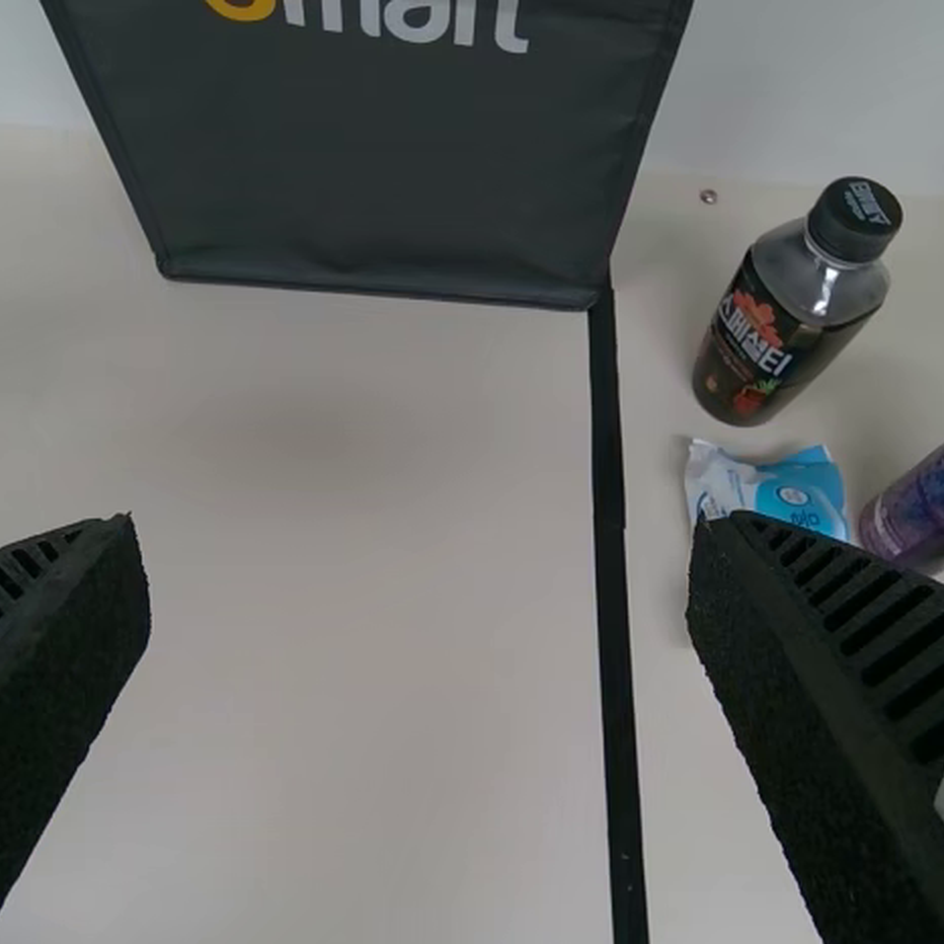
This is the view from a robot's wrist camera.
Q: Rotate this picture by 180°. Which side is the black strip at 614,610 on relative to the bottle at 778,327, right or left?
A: right
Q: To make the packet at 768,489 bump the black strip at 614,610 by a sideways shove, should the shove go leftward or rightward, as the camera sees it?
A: leftward
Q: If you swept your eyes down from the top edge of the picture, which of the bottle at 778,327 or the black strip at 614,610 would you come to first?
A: the bottle
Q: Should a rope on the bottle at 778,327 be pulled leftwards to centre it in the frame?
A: yes
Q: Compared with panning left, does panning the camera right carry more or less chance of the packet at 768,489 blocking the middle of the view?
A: more
